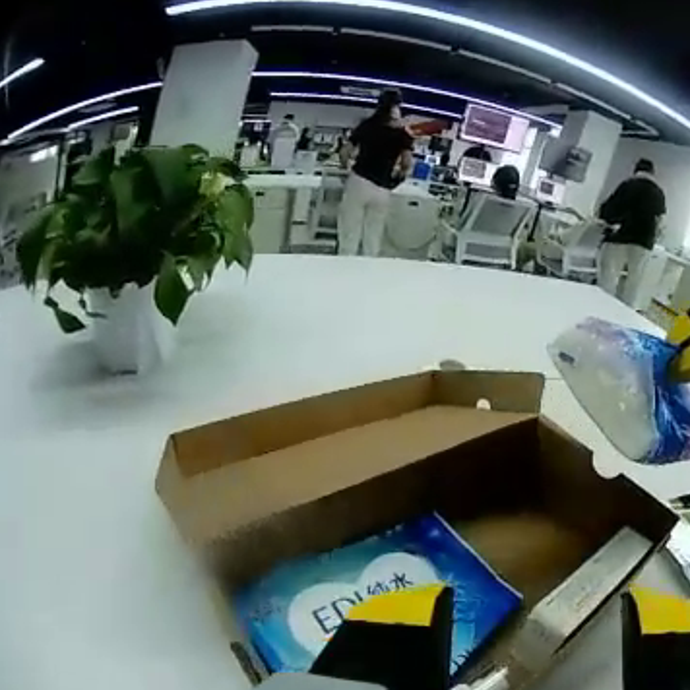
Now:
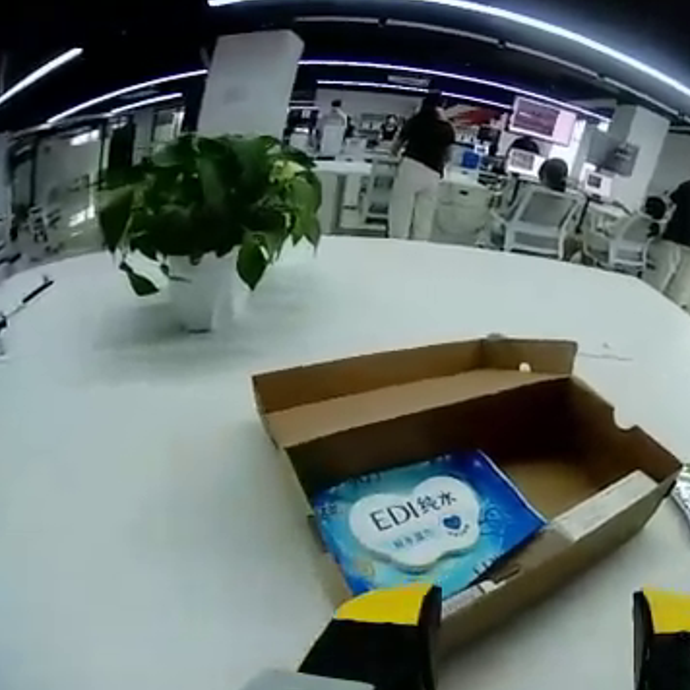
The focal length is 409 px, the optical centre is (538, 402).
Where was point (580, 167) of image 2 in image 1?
[532, 174]
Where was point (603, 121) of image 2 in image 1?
[555, 127]
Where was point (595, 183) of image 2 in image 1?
[548, 190]
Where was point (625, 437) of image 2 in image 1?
[607, 486]
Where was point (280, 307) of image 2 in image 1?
[210, 340]
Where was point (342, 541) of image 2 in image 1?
[281, 648]
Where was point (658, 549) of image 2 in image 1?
hidden
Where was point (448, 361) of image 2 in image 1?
[395, 399]
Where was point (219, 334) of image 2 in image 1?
[145, 376]
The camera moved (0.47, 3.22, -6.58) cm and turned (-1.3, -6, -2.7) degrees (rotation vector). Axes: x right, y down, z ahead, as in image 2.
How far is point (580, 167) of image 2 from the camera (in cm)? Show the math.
In image 1: (532, 174)
Lens distortion: too large to triangulate
Estimated depth ≈ 332.4 cm
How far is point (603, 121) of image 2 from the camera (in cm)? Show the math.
In image 1: (555, 127)
Lens distortion: too large to triangulate
Estimated depth ≈ 517.0 cm
